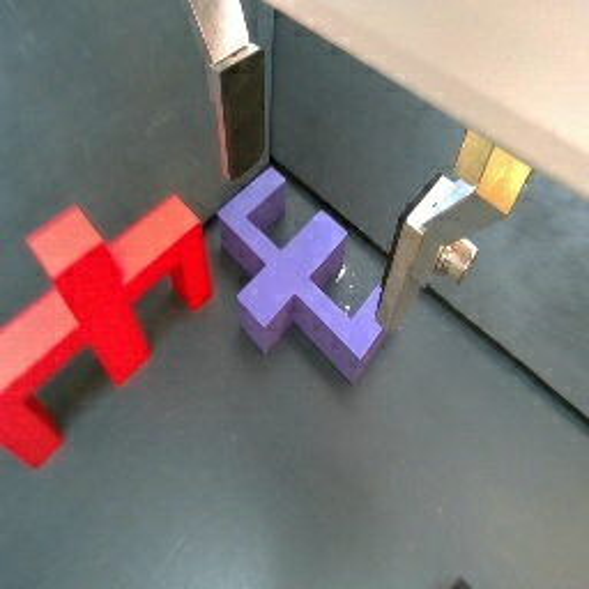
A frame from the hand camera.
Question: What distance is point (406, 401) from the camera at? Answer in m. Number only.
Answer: 0.273

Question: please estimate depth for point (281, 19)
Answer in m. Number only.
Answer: 0.368

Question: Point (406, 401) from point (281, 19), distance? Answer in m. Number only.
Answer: 0.305

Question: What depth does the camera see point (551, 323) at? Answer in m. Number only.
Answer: 0.273

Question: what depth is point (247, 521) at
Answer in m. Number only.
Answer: 0.232

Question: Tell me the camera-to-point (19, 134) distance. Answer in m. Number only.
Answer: 0.253

